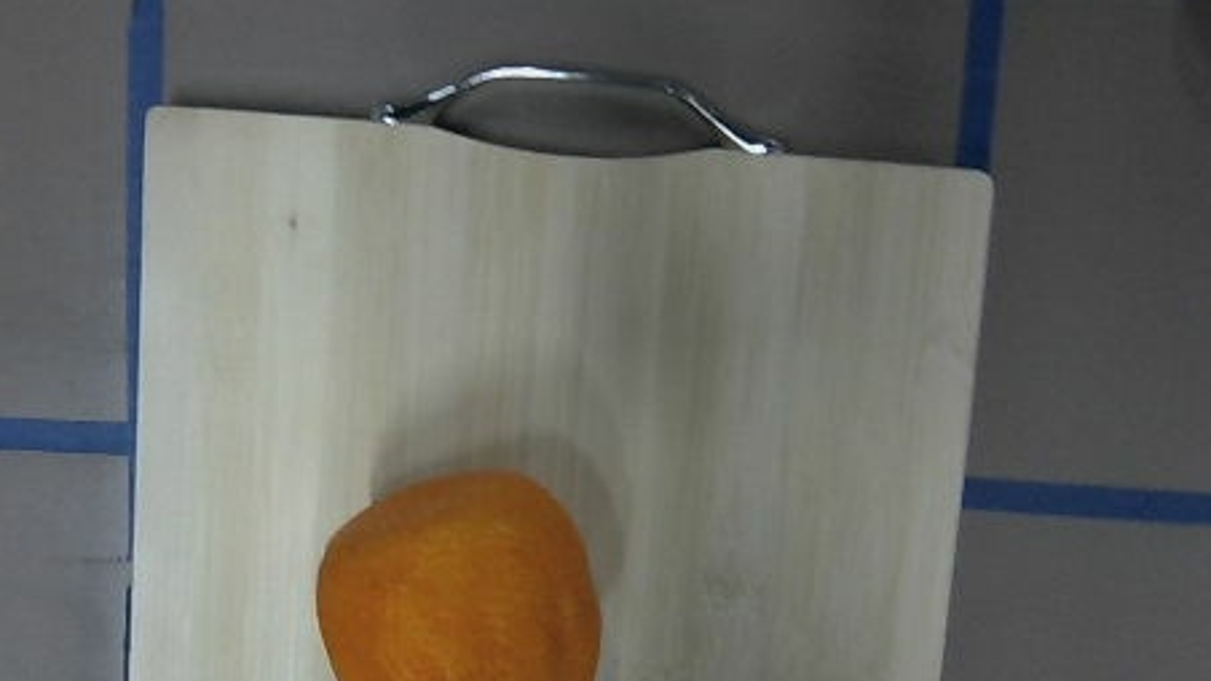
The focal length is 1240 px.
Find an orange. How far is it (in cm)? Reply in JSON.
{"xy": [456, 593], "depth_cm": 27.5}
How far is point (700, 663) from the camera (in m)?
0.325
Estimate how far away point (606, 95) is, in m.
0.337
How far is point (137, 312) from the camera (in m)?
0.340
